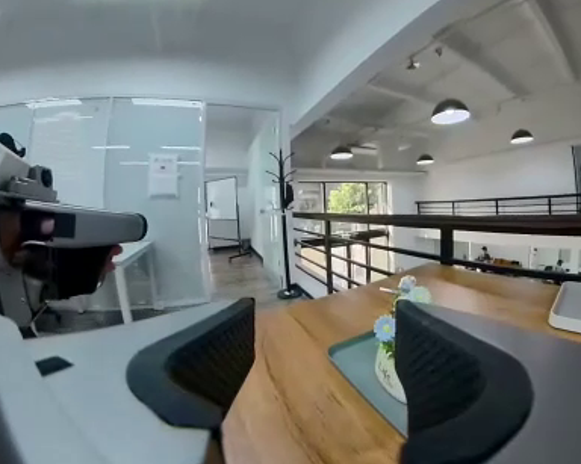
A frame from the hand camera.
[INFO] can see the tray: yes
[INFO] the point at (377, 38) vs the point at (310, 58) farther: point at (310, 58)
[INFO] dist the flower at (388, 333) to the point at (208, 38) (centimetres): 356
